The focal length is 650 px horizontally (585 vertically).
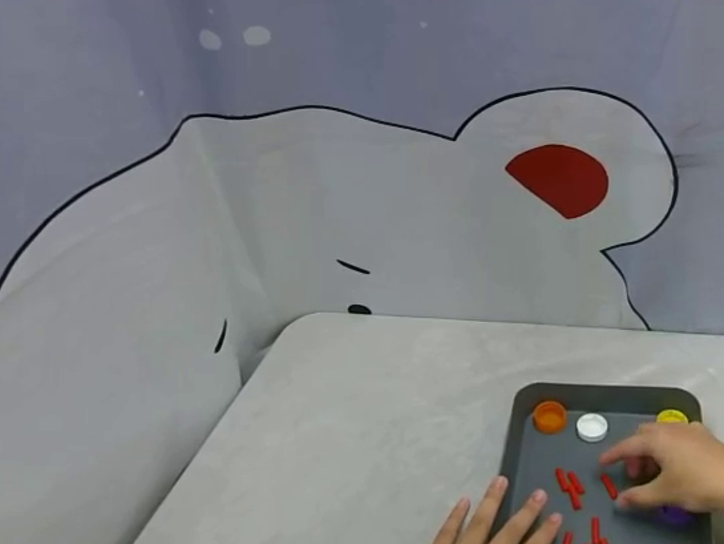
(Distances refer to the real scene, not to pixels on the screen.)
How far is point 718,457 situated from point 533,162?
0.35 m

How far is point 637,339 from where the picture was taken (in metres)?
0.75

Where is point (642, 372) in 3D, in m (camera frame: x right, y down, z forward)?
(0.306, 0.126, 0.681)

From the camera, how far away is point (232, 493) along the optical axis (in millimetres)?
698

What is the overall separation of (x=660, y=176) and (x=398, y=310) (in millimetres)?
405

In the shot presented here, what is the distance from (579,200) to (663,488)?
0.32 m

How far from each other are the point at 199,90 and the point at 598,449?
1.829ft

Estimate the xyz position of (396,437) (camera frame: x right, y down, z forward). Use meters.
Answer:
(0.039, 0.189, 0.703)

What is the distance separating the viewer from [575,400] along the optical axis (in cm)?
65.9

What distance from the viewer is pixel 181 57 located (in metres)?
0.68

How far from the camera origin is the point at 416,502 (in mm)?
638

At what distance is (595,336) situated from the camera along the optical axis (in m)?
0.77

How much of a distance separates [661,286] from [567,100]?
273mm

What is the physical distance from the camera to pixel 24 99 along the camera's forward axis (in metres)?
0.59

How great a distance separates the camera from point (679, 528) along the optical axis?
0.54 m

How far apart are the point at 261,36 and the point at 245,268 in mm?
301

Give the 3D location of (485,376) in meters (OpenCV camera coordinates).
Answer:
(0.140, 0.132, 0.741)

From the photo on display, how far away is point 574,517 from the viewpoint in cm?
57.5
